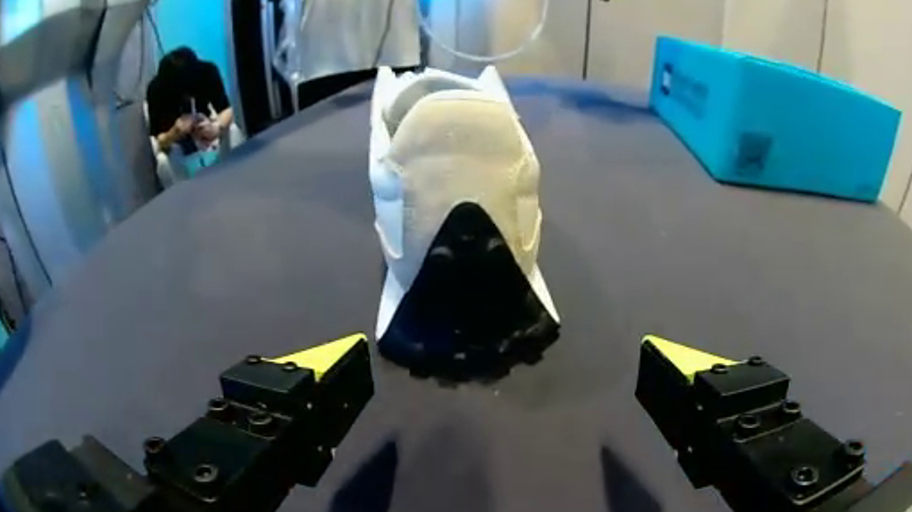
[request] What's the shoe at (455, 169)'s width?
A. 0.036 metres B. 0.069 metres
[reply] B. 0.069 metres
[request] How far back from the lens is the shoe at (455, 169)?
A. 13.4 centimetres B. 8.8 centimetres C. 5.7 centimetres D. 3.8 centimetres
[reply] A. 13.4 centimetres
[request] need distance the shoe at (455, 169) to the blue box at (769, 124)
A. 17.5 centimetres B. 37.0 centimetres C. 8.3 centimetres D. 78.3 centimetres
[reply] B. 37.0 centimetres
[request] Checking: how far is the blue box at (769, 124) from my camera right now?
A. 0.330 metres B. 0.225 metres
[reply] A. 0.330 metres
